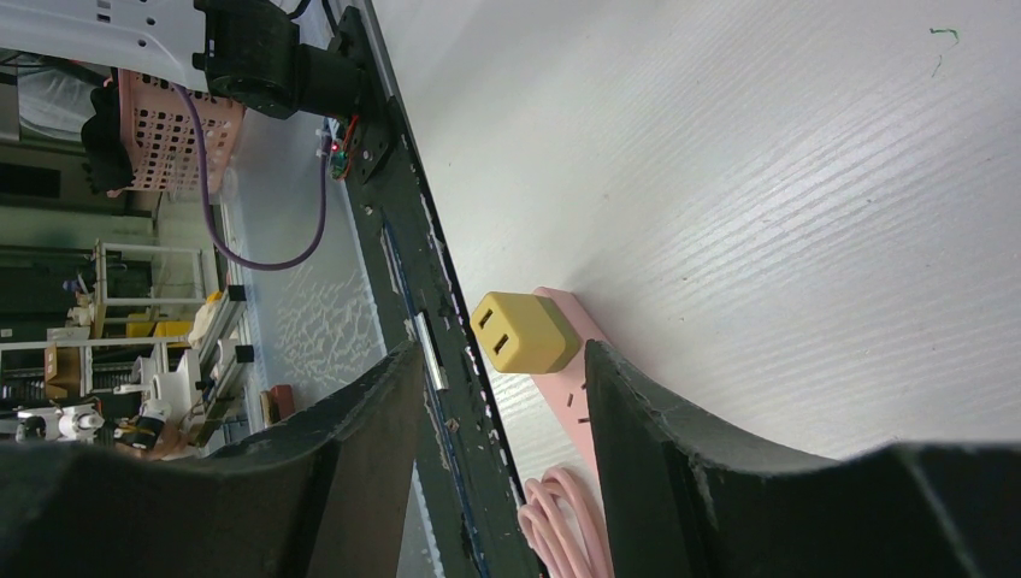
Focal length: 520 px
1. Could a parallel gripper set to 3 centimeters close around the yellow plug at (526,336)? (yes/no)
no
2. how far away is the pink power strip at (561,385) from the yellow plug at (526,336)
(in cm) Use a full sentence.
The segment joining the yellow plug at (526,336) and the pink power strip at (561,385) has a length of 4.7 centimeters.
